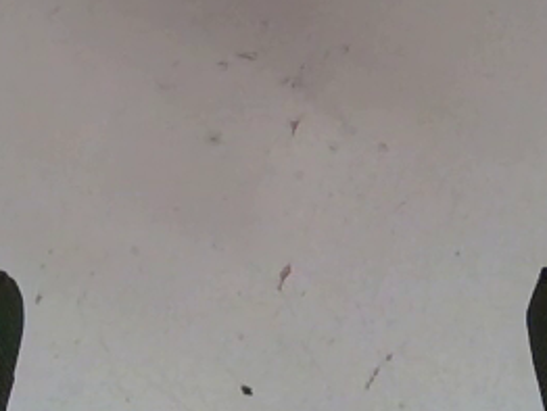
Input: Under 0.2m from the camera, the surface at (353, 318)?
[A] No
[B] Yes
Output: [A] No
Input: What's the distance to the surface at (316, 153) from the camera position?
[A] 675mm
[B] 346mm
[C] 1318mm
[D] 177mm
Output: [B] 346mm
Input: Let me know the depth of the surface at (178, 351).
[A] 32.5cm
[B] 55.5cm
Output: [A] 32.5cm
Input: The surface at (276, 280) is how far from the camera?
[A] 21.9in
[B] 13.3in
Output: [B] 13.3in
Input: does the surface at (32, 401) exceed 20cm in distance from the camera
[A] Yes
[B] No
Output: [A] Yes
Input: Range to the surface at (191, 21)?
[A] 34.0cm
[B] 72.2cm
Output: [A] 34.0cm
